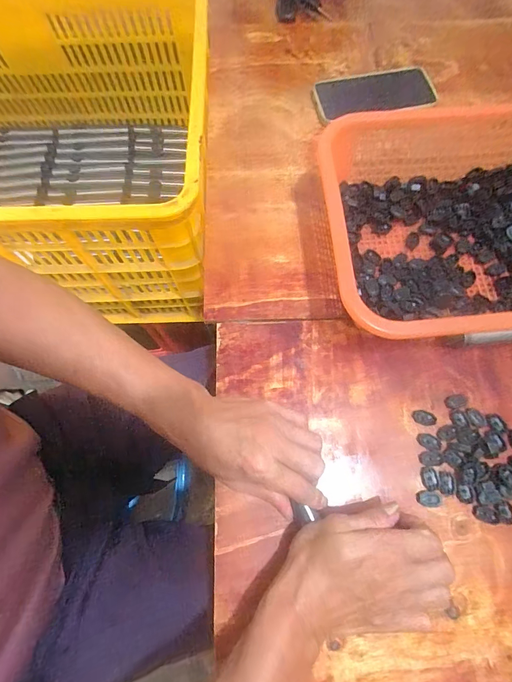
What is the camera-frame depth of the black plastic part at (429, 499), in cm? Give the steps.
Opposite edges: (415, 497), (442, 501)
Physical span parallel to the image plane ≈ 2.5 cm
Span in pixels = √((442 − 415)² + (501 − 497)²) = 27 px
Focal length ≈ 350 px
Distance from the camera = focal length × physical span / span in pixels = 350 × 2.5 / 27 = 32.4 cm
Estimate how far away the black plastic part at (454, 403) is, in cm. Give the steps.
Opposite edges: (444, 404), (467, 399)
Physical span parallel to the image plane ≈ 2.5 cm
Span in pixels = √((467 − 444)² + (404 − 399)²) = 24 px
Distance from the camera = focal length × physical span / span in pixels = 350 × 2.5 / 24 = 36.5 cm
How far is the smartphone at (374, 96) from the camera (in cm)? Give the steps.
Opposite edges: (315, 105), (431, 83)
Physical span parallel to the image plane ≈ 17.0 cm
Span in pixels = √((431 − 315)² + (105 − 83)²) = 118 px
Distance from the camera = focal length × physical span / span in pixels = 350 × 17.0 / 118 = 50.4 cm
